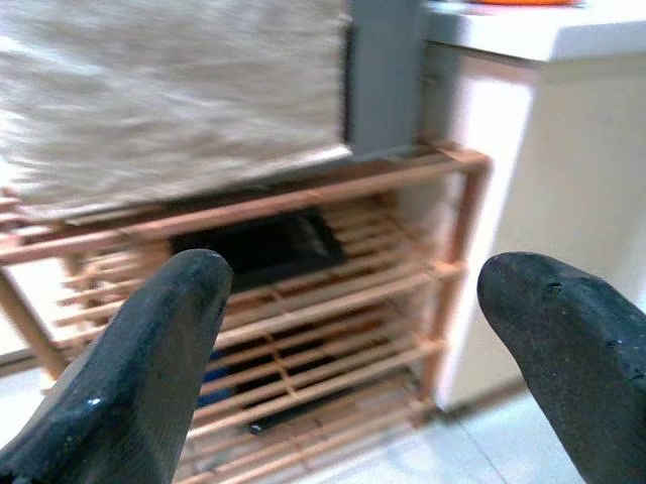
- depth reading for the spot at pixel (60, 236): 40cm
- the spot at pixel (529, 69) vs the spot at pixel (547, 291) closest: the spot at pixel (547, 291)
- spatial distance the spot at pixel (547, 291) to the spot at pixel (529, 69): 49cm
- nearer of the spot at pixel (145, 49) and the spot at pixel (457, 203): the spot at pixel (145, 49)
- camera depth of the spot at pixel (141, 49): 34cm
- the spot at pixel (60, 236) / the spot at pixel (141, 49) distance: 20cm
